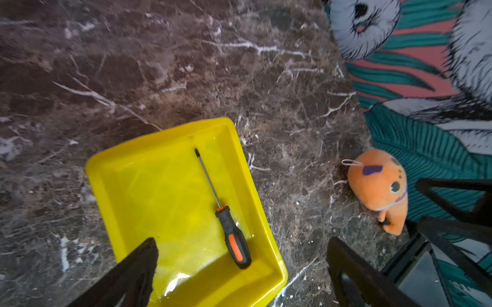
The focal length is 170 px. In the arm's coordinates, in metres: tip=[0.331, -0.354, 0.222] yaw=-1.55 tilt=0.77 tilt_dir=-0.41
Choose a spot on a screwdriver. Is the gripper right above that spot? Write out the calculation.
Screwdriver: at (236, 243)
Going straight down, the gripper lands at: (192, 211)
Offset right in the picture ≈ 0.063 m
Offset up in the picture ≈ -0.043 m
Picture right, in the arm's axes = (cos(yaw), sin(yaw)) = (cos(-1.55), sin(-1.55)) = (0.021, -1.000)
Picture up, in the arm's axes = (-sin(yaw), cos(yaw)) = (1.000, 0.021)
Move = offset right × picture right + offset up × picture up = 0.063 × (0.021, -1.000) + (-0.043) × (1.000, 0.021) = (-0.042, -0.064) m
Target = tip + move = (0.331, -0.354) + (-0.042, -0.064) = (0.289, -0.418) m
Distance to move = √((-0.042)² + (-0.064)²) = 0.077 m
Lined up (within 0.02 m)? 0.077 ≥ 0.02, so no
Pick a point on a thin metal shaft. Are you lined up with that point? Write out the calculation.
Thin metal shaft: at (197, 152)
Going straight down, the gripper lands at: (192, 211)
Offset right in the picture ≈ 0.002 m
Offset up in the picture ≈ 0.088 m
Picture right, in the arm's axes = (cos(yaw), sin(yaw)) = (cos(-1.55), sin(-1.55)) = (0.021, -1.000)
Picture up, in the arm's axes = (-sin(yaw), cos(yaw)) = (1.000, 0.021)
Move = offset right × picture right + offset up × picture up = 0.002 × (0.021, -1.000) + 0.088 × (1.000, 0.021) = (0.088, 0.000) m
Target = tip + move = (0.331, -0.354) + (0.088, 0.000) = (0.419, -0.354) m
Distance to move = √(0.088² + 0.000²) = 0.088 m
Lined up (within 0.02 m)? 0.088 ≥ 0.02, so no
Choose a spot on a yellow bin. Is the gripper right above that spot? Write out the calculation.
Yellow bin: at (152, 191)
Going straight down, the gripper lands at: (192, 211)
Offset right in the picture ≈ -0.059 m
Offset up in the picture ≈ 0.029 m
Picture right, in the arm's axes = (cos(yaw), sin(yaw)) = (cos(-1.55), sin(-1.55)) = (0.021, -1.000)
Picture up, in the arm's axes = (-sin(yaw), cos(yaw)) = (1.000, 0.021)
Move = offset right × picture right + offset up × picture up = -0.059 × (0.021, -1.000) + 0.029 × (1.000, 0.021) = (0.028, 0.060) m
Target = tip + move = (0.331, -0.354) + (0.028, 0.060) = (0.359, -0.294) m
Distance to move = √(0.028² + 0.060²) = 0.066 m
Lined up (within 0.02 m)? 0.066 ≥ 0.02, so no
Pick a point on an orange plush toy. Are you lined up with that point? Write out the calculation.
Orange plush toy: at (376, 175)
Going straight down, the gripper lands at: (192, 211)
Offset right in the picture ≈ 0.335 m
Offset up in the picture ≈ 0.055 m
Picture right, in the arm's axes = (cos(yaw), sin(yaw)) = (cos(-1.55), sin(-1.55)) = (0.021, -1.000)
Picture up, in the arm's axes = (-sin(yaw), cos(yaw)) = (1.000, 0.021)
Move = offset right × picture right + offset up × picture up = 0.335 × (0.021, -1.000) + 0.055 × (1.000, 0.021) = (0.062, -0.334) m
Target = tip + move = (0.331, -0.354) + (0.062, -0.334) = (0.393, -0.688) m
Distance to move = √(0.062² + (-0.334)²) = 0.340 m
Lined up (within 0.02 m)? 0.340 ≥ 0.02, so no
